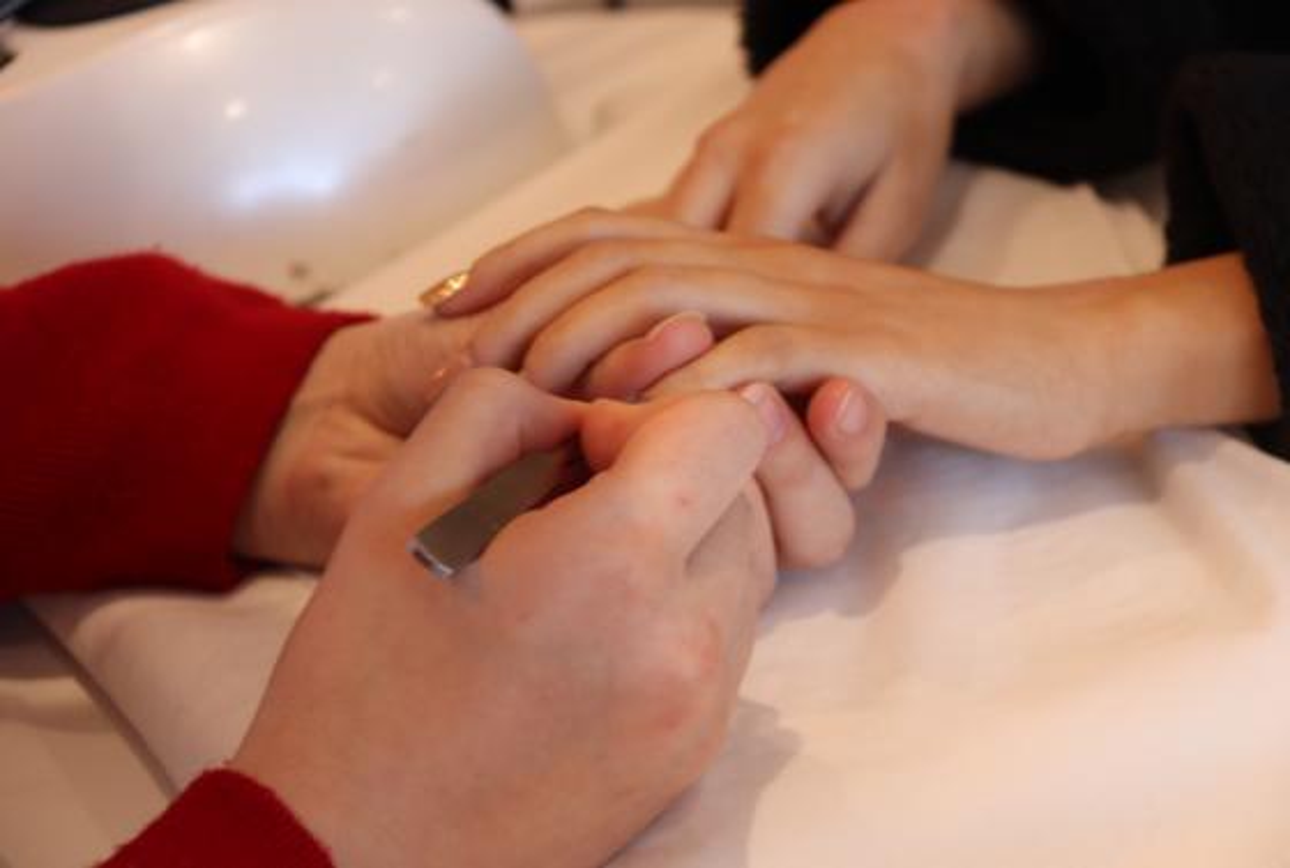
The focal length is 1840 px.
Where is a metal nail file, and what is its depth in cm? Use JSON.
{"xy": [496, 507], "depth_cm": 40.2}
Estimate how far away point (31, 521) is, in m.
0.505
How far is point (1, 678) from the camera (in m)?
0.513
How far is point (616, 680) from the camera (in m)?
0.393
